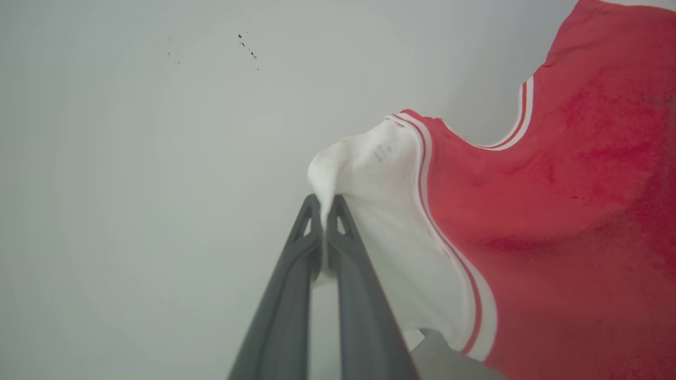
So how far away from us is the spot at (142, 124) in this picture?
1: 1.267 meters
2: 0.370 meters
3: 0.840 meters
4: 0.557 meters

2

